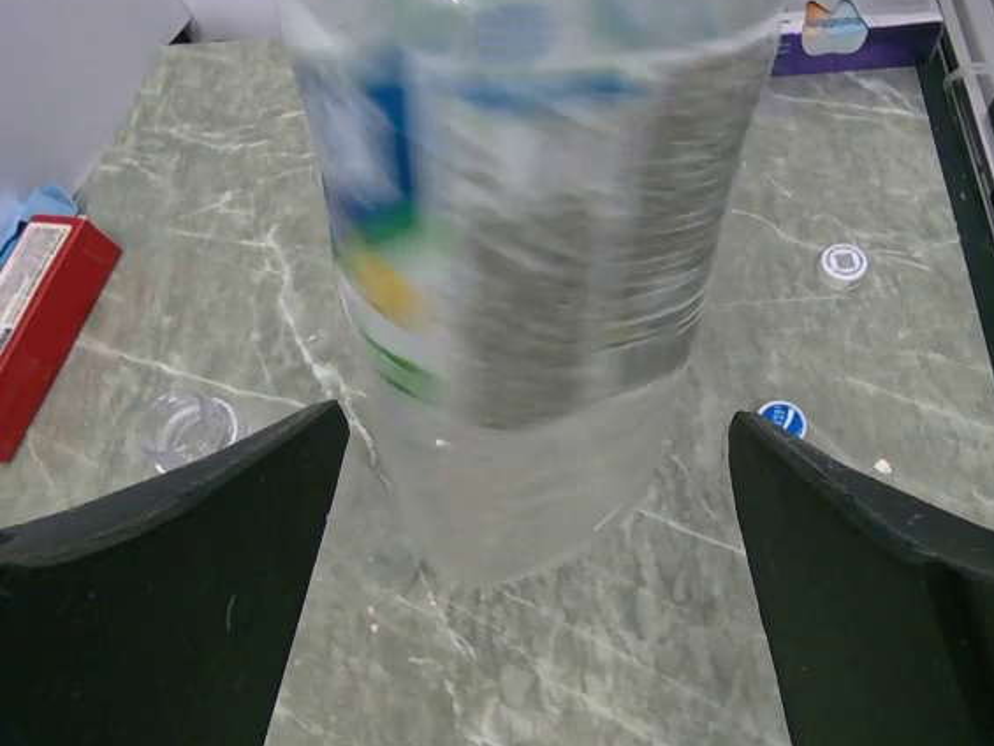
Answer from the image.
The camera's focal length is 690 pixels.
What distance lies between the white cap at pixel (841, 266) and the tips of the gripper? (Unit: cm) 36.5
